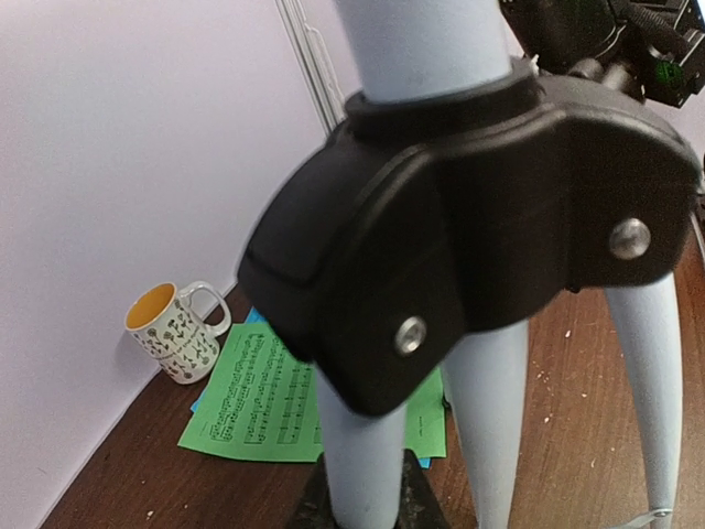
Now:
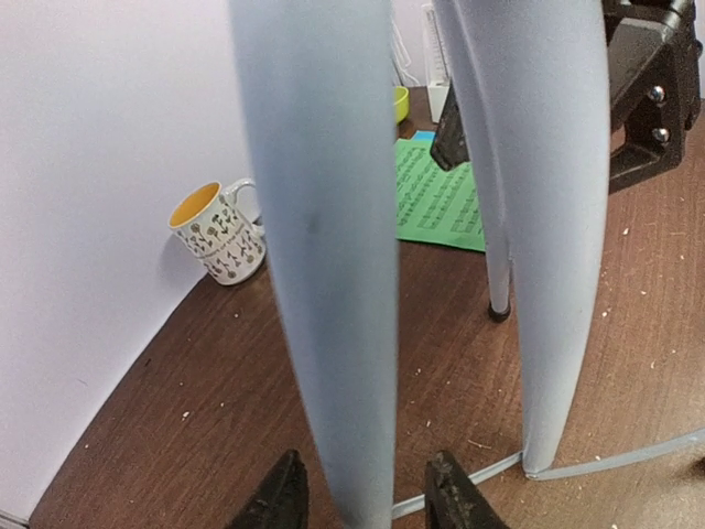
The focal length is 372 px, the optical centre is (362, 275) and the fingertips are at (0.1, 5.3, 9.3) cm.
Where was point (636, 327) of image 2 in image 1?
[577, 430]
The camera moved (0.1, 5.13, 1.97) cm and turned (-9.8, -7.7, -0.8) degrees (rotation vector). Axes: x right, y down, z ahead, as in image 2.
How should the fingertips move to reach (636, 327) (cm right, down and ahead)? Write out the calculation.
In image 1: (577, 430)
Lens distortion: too large to triangulate
Depth: about 24.4 cm
Right of the camera: about 22.3 cm
Down from the camera: about 4.2 cm
From the fingertips = (right, down, depth) - fingertips = (22.3, 4.2, 24.4) - (0.1, 5.3, 9.3) = (22.2, -1.1, 15.1) cm
Between the fingers? no
